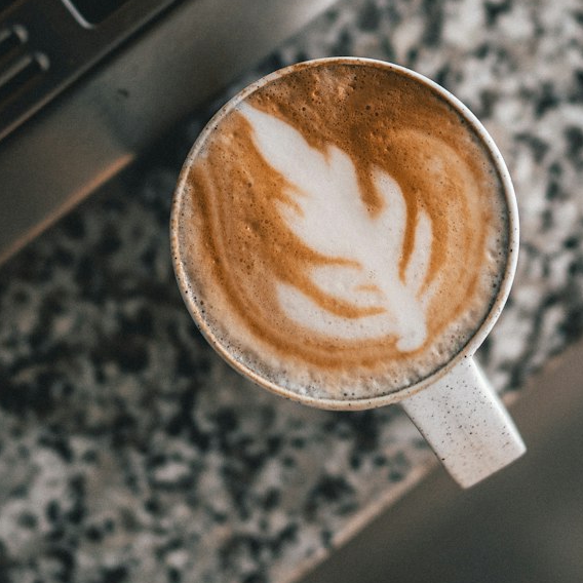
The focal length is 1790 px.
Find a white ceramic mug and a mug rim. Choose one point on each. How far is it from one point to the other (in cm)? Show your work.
White ceramic mug: at (355, 250), depth ≈ 44.6 cm
Mug rim: at (497, 297), depth ≈ 43.9 cm
Offset across the image ≈ 3.6 cm
Depth offset = 44.6 - 43.9 = 0.7 cm
Straight-line distance = √(offset across the image² + depth offset²) = √(3.6² + 0.7²) = 3.7 cm
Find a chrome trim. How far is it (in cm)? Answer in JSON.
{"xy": [204, 43], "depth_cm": 44.3}
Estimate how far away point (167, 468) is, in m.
0.485
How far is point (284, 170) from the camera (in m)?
0.448
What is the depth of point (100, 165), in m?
0.443
